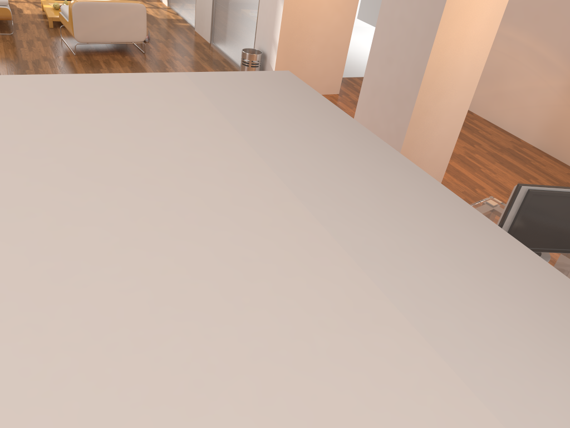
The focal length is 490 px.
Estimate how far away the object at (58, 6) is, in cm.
734.7
